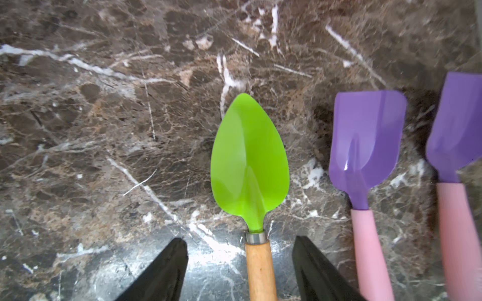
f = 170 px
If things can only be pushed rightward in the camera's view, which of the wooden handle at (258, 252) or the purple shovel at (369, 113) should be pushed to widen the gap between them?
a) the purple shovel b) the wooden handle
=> a)
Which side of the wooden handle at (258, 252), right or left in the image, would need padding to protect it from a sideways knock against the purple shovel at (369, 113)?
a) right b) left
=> a)
